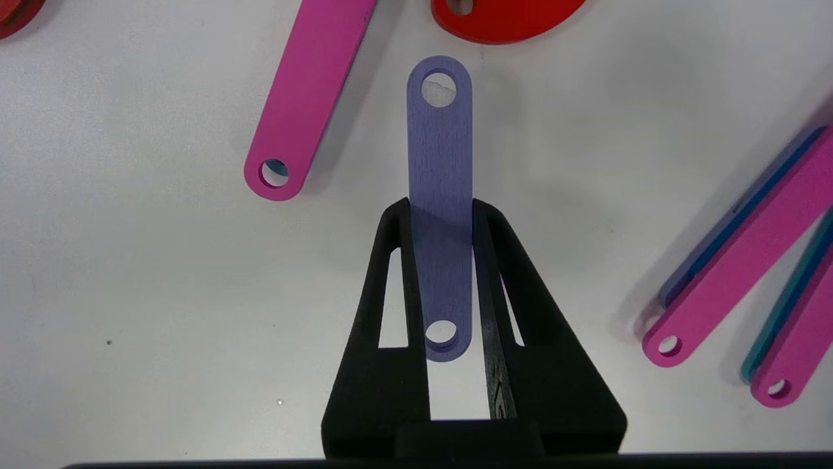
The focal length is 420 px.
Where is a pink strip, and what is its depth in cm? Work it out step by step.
Position in the image: (330, 20)
Edge pixels: (274, 80), (334, 104)
Span in the image = √((334 − 274)² + (104 − 80)²) = 65 px
Actual span ≈ 2.0 cm
Depth = focal length × actual span ÷ span in the image = 420 × 2.0 ÷ 65 = 12.9 cm
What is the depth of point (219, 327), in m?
0.163
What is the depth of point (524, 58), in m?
0.142
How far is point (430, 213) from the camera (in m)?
0.126
